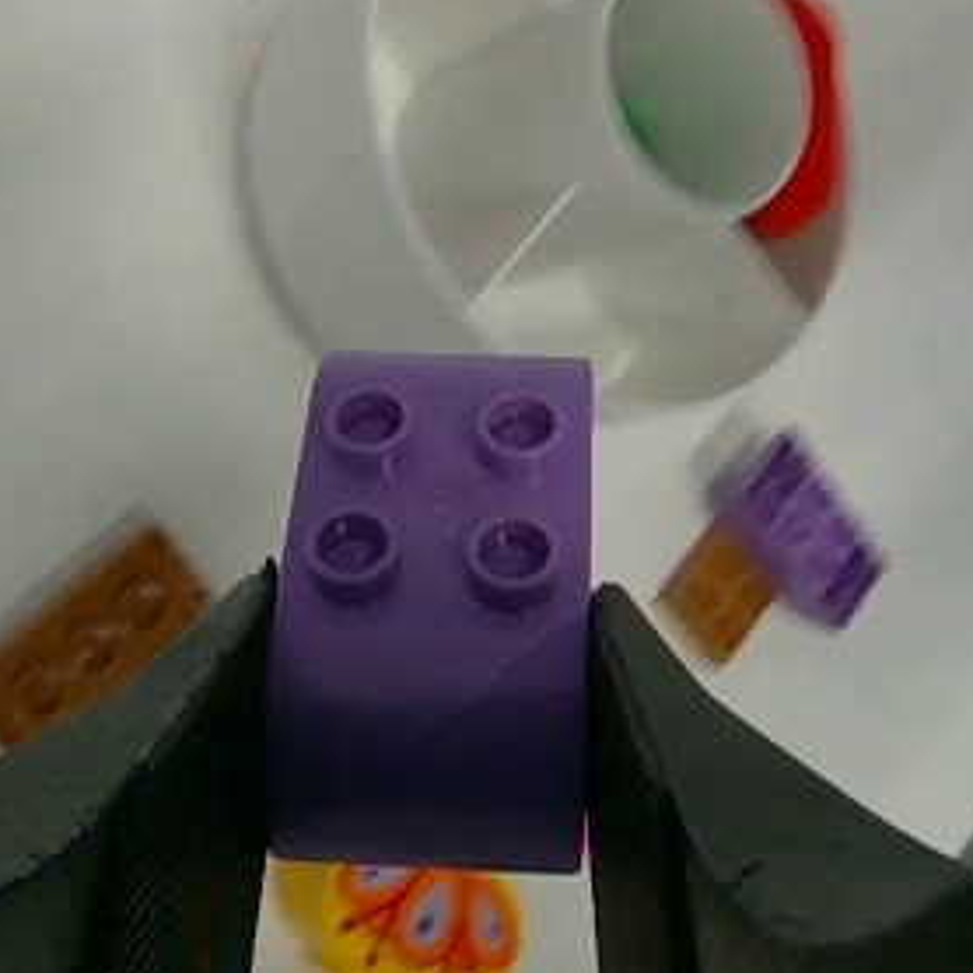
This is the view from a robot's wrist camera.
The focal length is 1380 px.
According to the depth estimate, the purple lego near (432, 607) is 13.4 centimeters from the camera.
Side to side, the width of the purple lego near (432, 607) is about 3.1 centimeters.
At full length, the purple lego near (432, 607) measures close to 5.6 centimeters.
